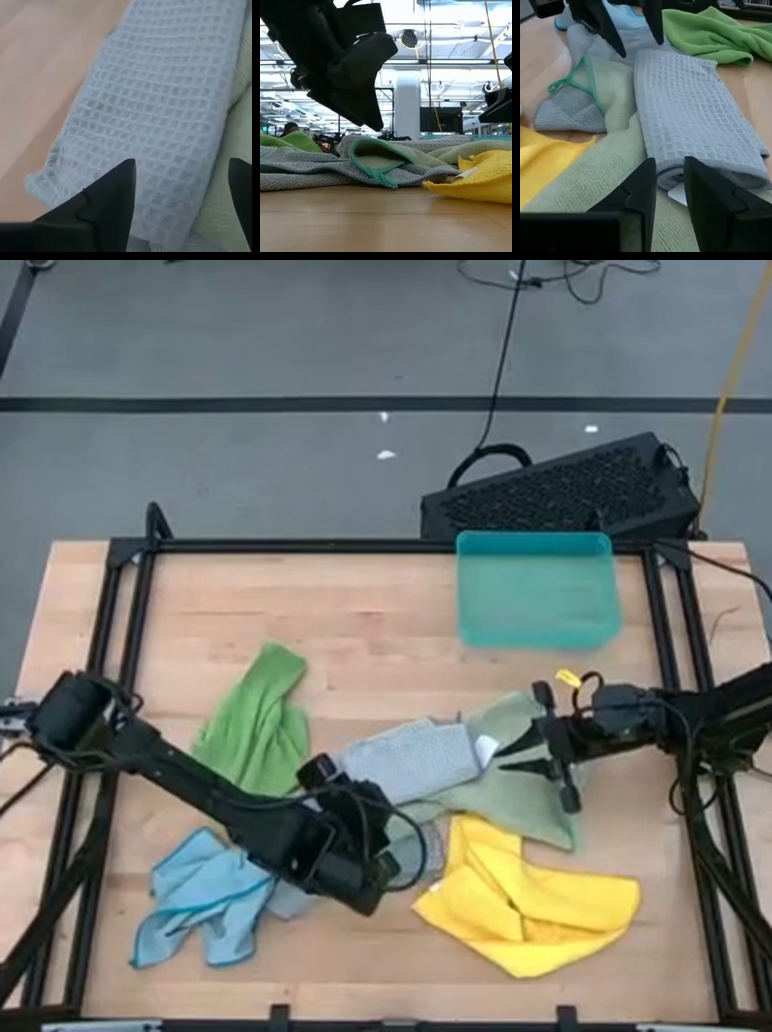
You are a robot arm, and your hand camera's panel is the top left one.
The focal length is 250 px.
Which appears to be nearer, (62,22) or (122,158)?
(122,158)

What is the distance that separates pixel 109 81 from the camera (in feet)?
0.565

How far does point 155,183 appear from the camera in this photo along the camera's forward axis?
0.434 feet

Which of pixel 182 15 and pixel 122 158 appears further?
pixel 182 15

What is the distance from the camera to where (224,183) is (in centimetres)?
12.4

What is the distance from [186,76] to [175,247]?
0.315ft

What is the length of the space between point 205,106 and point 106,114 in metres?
0.063

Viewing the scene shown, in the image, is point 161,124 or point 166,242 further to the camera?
point 161,124

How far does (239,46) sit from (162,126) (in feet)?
0.228

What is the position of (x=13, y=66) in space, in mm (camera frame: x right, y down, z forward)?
(-110, -59, 267)

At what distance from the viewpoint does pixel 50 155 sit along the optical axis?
0.572ft

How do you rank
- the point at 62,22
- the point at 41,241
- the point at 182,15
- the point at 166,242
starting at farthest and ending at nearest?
the point at 62,22
the point at 182,15
the point at 166,242
the point at 41,241

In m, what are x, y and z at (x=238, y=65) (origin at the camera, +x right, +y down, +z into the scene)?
(0.068, -0.037, 0.146)

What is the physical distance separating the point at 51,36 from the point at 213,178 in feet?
0.724

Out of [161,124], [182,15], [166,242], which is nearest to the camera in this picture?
[166,242]

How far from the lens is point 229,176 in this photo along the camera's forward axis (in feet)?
0.330

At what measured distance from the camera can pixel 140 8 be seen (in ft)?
0.617

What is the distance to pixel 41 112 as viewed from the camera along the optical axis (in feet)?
0.750

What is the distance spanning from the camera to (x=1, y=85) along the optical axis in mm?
261

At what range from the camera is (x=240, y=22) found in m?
0.149

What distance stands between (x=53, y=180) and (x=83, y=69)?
11.0 cm

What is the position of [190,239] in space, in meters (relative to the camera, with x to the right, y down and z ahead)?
(0.032, 0.057, 0.123)

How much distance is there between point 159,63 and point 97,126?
0.189ft
